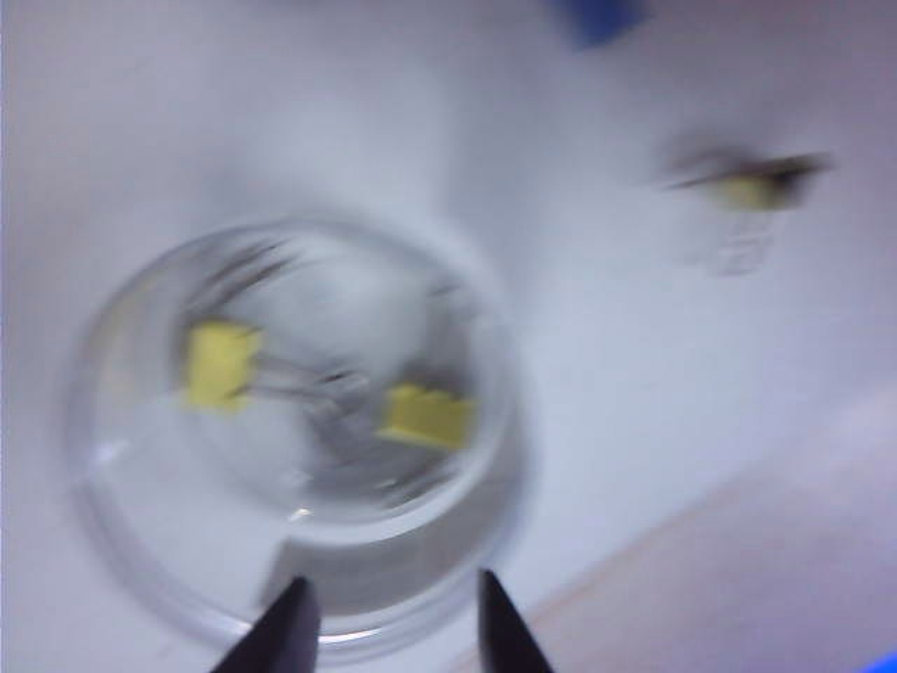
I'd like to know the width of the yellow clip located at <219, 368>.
0.019 metres
